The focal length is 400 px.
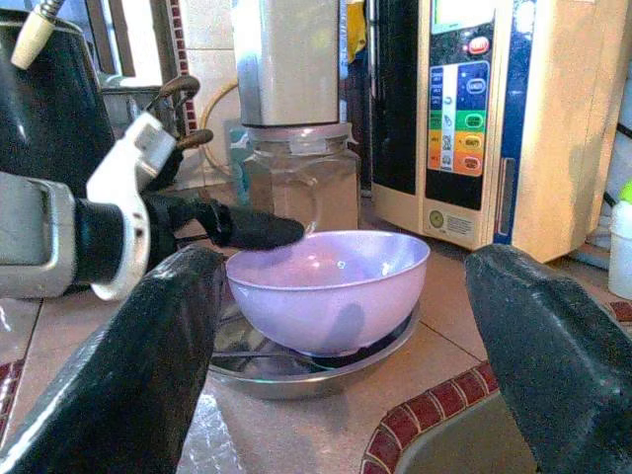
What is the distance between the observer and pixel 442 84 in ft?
1.233

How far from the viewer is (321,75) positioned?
0.424 meters

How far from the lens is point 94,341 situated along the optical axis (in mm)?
61

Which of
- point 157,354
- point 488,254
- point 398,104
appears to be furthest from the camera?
point 398,104

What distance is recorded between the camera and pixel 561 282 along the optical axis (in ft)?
0.236

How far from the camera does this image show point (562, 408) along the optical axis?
6.4cm

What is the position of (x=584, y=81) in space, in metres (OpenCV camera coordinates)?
(0.220, -0.124, 0.321)

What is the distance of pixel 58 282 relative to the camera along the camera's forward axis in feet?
0.643

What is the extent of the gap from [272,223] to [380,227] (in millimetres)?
258

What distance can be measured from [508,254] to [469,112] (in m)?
0.307

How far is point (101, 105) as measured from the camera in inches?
16.35

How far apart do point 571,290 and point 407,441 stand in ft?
0.601

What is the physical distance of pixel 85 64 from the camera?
0.396m

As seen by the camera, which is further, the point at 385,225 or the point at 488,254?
the point at 385,225

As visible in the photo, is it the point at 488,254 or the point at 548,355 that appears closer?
the point at 548,355

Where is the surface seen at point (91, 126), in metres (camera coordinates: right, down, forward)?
(-0.228, -0.107, 0.398)

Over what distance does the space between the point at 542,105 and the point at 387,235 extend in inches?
6.20
